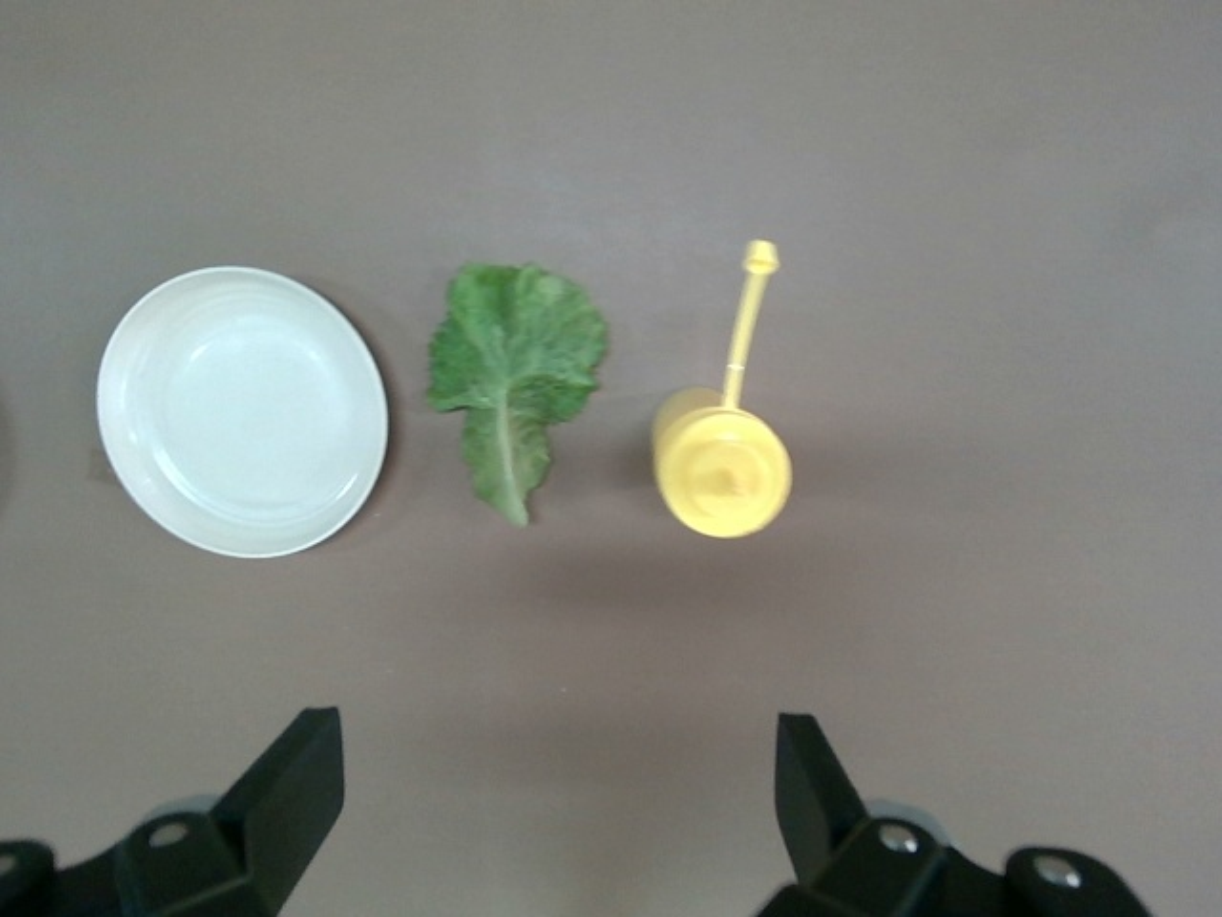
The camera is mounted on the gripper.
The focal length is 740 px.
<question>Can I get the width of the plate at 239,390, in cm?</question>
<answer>Something like 19.8 centimetres.</answer>
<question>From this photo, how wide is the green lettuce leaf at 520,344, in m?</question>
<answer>0.110 metres wide.</answer>
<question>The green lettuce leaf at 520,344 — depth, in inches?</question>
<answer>The camera is 19.4 inches from the green lettuce leaf at 520,344.</answer>
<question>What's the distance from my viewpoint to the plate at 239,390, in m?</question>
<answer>It's 0.514 metres away.</answer>
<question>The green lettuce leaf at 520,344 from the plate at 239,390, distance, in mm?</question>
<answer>They're about 202 millimetres apart.</answer>
